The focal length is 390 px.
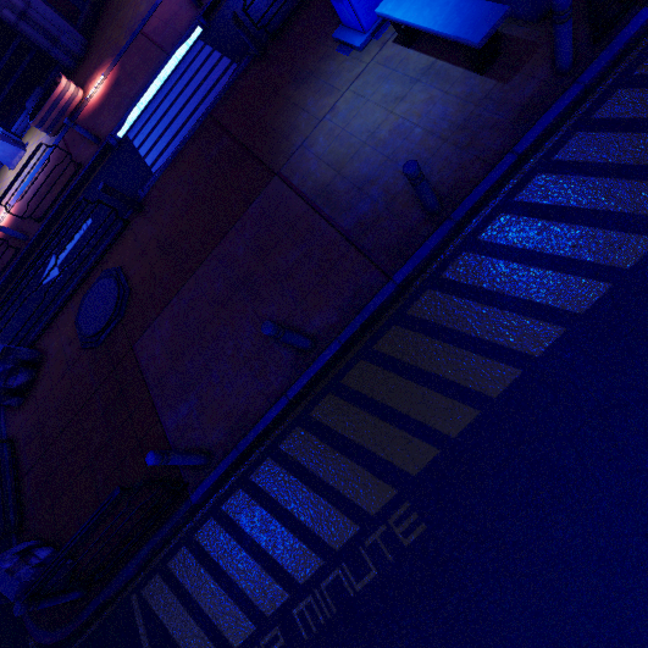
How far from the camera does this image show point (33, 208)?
1512cm

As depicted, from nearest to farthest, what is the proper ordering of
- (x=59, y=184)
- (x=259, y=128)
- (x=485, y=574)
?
(x=485, y=574) < (x=259, y=128) < (x=59, y=184)

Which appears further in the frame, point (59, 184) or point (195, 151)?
point (59, 184)

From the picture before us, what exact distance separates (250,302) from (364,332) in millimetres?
2451

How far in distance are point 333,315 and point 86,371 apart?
274 inches

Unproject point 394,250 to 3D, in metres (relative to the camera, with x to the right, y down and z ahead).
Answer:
(1.12, -1.15, 6.03)

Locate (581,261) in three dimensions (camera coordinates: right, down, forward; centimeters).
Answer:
(325, -79, 470)

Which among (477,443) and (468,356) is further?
(468,356)

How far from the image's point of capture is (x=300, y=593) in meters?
5.49

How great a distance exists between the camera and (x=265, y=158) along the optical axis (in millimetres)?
8488

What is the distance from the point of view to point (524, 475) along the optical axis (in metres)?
4.42

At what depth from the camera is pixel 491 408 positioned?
15.8 feet

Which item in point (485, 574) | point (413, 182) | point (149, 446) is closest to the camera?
point (485, 574)

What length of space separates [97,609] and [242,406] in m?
4.60

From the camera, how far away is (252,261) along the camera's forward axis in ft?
25.4

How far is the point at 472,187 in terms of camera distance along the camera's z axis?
18.4 feet

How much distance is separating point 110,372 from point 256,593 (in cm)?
587

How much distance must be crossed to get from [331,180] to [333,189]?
0.81ft

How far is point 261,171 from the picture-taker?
8.42 meters

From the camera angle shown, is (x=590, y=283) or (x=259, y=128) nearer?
(x=590, y=283)

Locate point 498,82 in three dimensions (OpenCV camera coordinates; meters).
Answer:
(2.73, -3.77, 5.87)

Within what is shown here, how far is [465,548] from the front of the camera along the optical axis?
4544mm

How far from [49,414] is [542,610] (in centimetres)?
1094
